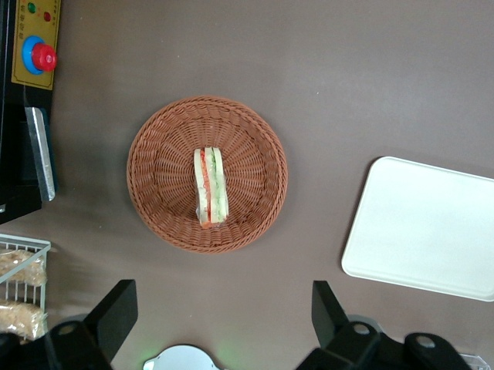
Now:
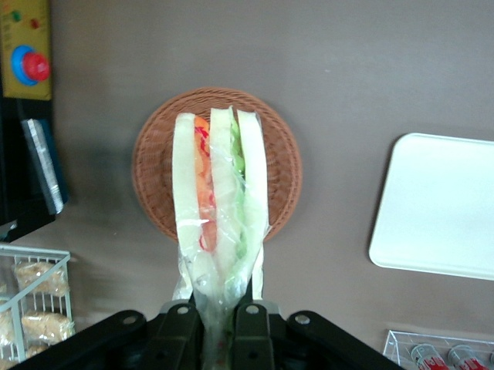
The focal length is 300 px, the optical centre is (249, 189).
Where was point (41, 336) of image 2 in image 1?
[10, 326]
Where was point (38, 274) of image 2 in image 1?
[15, 261]
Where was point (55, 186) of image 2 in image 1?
[49, 174]
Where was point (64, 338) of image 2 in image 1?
[35, 329]
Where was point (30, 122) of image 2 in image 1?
[32, 109]
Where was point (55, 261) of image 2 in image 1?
[35, 250]
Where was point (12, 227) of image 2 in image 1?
[1, 210]
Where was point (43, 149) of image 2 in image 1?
[42, 137]
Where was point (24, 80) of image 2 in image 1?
[31, 68]
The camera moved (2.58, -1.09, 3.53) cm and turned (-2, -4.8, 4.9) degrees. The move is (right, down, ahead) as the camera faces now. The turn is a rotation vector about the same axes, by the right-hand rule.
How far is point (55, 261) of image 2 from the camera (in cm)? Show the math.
Match in image 1: (35, 250)
Lens distortion: small
Without the rotation = (35, 250) rotated by (2, 4.8, -4.9) degrees = (77, 252)
Shift in x = 77 − 55 = 22 px
Pixels from centre = 77 − 249 = -172 px
Depth = (focal length × move right − pixels from centre × move ahead) / shift = (300 × 2.58 − (-172) × 3.53) / 22 = (774 − (-607.16)) / 22 = 1381.16 / 22 = 62.8 cm
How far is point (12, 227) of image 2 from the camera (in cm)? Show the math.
Match in image 1: (1, 210)
Lens distortion: small
Without the rotation = (1, 210) rotated by (2, 4.8, -4.9) degrees = (43, 217)
Shift in x = 43 − 12 = 31 px
Pixels from centre = 43 − 249 = -206 px
Depth = (focal length × move right − pixels from centre × move ahead) / shift = (300 × 2.58 − (-206) × 3.53) / 31 = (774 − (-727.18)) / 31 = 1501.18 / 31 = 48.4 cm
